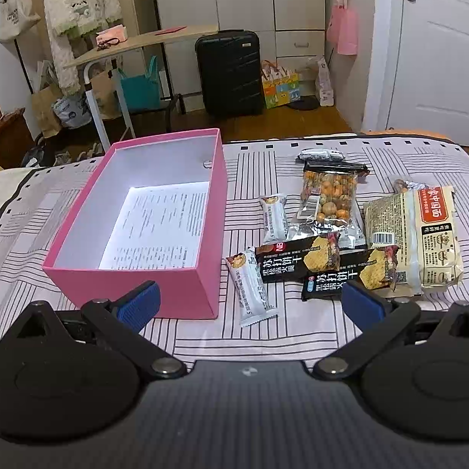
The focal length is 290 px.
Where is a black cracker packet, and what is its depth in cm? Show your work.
Location: (289, 261)
Endpoints: (260, 267), (339, 252)
Span in the image = sqrt((339 - 260)^2 + (267 - 252)^2) = 80 px
Actual span ≈ 10.4 cm
Depth = focal length * actual span / span in the image = 290 * 10.4 / 80 = 37.7 cm
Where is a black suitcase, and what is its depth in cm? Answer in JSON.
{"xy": [228, 55], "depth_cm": 138.3}
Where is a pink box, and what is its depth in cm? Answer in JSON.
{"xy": [171, 160], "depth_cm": 49.4}
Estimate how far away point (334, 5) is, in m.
1.21
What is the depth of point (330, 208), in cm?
39.3
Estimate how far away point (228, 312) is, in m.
0.34
